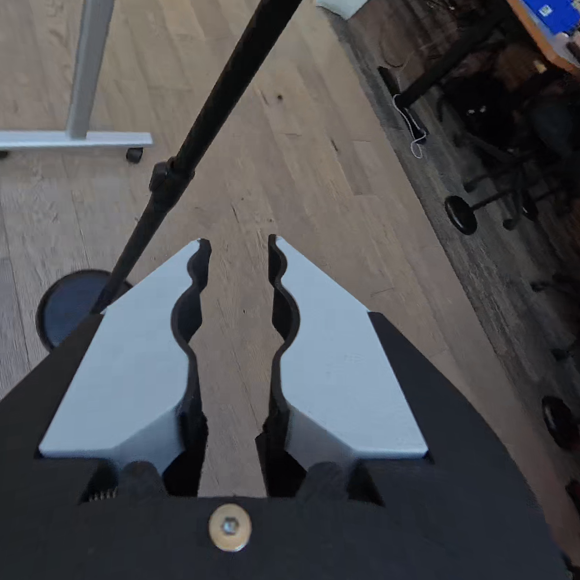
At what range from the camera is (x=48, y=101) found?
936mm

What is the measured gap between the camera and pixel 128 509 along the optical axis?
51 mm

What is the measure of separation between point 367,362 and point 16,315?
901 millimetres

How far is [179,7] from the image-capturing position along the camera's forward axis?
141.7 centimetres

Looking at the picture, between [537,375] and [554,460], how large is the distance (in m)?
0.39

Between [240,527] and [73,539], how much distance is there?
0.074ft

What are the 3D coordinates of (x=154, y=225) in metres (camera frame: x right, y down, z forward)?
(-0.191, -0.089, 0.477)

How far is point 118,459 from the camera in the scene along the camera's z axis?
0.06m

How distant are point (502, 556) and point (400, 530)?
0.01 meters

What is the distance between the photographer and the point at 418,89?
2.17 m

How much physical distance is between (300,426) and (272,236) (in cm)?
8.5

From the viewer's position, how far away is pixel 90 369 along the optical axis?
0.244 ft

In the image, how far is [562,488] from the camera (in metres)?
1.77

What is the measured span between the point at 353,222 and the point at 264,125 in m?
0.55

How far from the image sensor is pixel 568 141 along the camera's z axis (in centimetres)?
214.1

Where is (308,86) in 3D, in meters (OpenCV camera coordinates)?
(0.071, -1.003, 1.770)

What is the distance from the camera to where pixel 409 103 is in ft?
7.32

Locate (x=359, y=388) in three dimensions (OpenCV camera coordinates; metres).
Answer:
(0.013, 0.020, 0.078)
